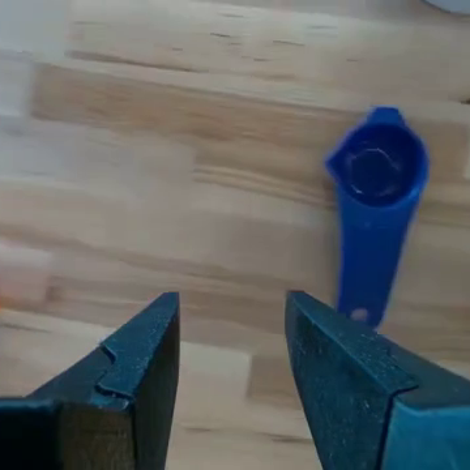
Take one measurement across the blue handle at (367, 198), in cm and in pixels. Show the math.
Actual span ≈ 11.4 cm
Edges: (338, 292), (395, 109)
Apparent span = √((395 - 338)² + (292 - 109)²) = 192 px
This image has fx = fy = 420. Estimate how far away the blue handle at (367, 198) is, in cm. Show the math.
Distance = focal length · actual span / apparent span = 420 · 11.4 / 192 = 24.9 cm
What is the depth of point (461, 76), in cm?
26.4
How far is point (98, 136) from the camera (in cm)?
28.7
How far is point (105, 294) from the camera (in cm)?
28.9
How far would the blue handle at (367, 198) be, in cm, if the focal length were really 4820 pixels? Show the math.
Distance = focal length · actual span / apparent span = 4820 · 11.4 / 192 = 286.2 cm
